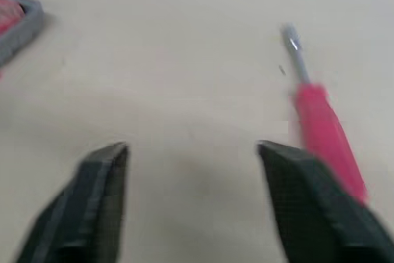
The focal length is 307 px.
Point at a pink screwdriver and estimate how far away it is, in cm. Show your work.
Position in the image: (323, 129)
Edges: (300, 124), (333, 110)
Size in pixels = sqrt((333 - 300)^2 + (124 - 110)^2) = 36 px
Physical size: about 2.2 cm
Depth = focal length * physical size / size in pixels = 307 * 2.2 / 36 = 18.8 cm
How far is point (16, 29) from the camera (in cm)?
24.9
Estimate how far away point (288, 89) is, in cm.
21.9
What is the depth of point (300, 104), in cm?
20.5
